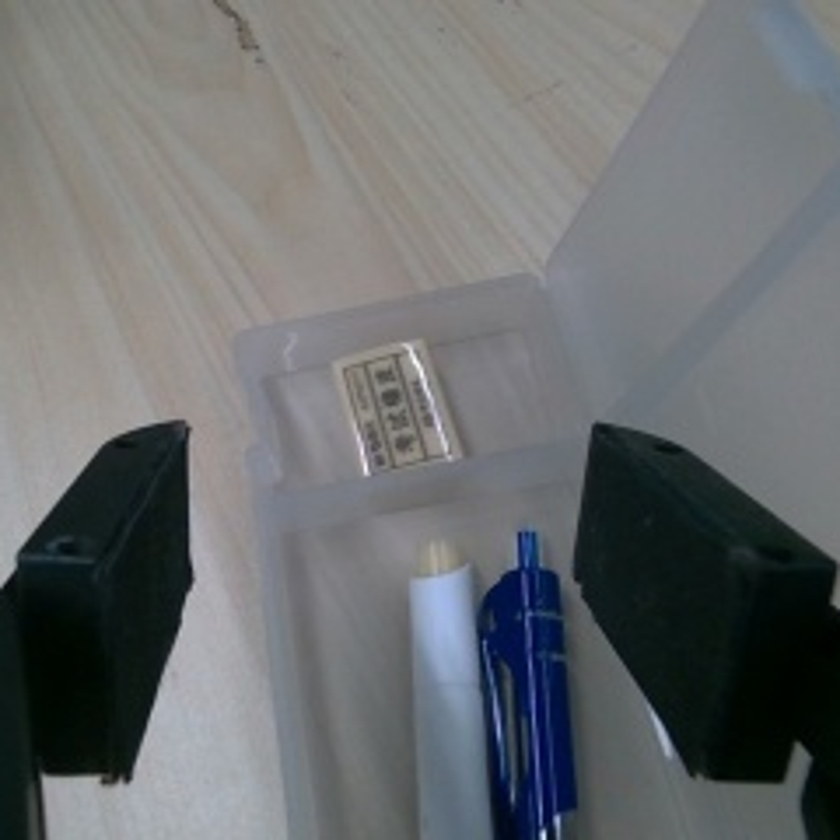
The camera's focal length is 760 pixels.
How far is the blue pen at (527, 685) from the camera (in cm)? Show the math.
Actual size ≈ 1.5 cm
Edge pixels: (483, 689), (566, 682)
Apparent size = √((566 - 483)² + (689 - 682)²) = 83 px
Depth = focal length × actual size / apparent size = 760 × 1.5 / 83 = 13.7 cm
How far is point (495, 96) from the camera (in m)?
0.227
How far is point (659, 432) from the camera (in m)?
0.141
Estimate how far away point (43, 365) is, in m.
0.204
